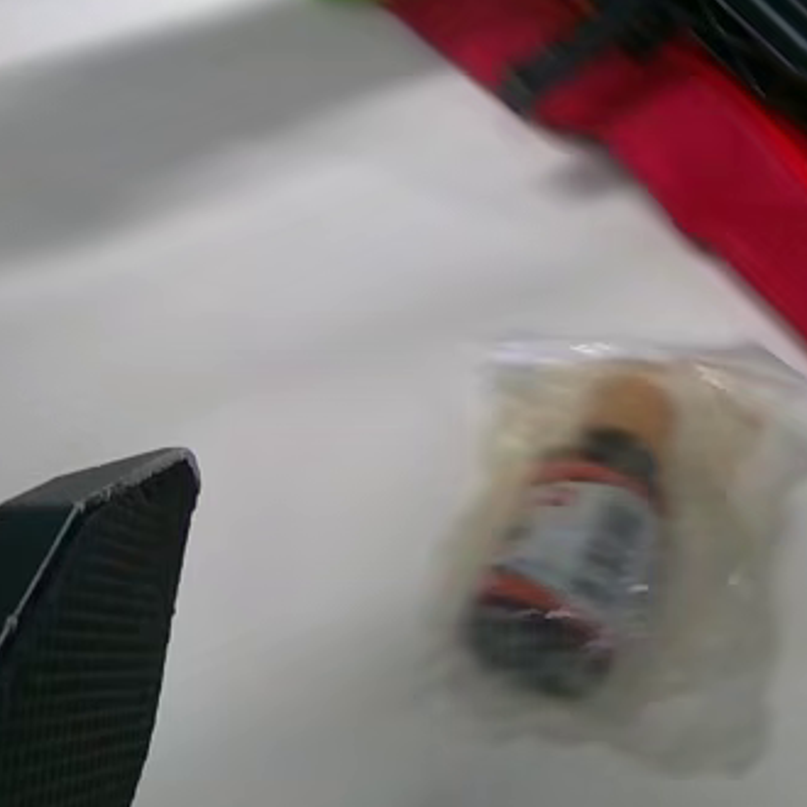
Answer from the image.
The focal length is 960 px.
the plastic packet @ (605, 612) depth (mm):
165
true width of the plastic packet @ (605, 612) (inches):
2.1
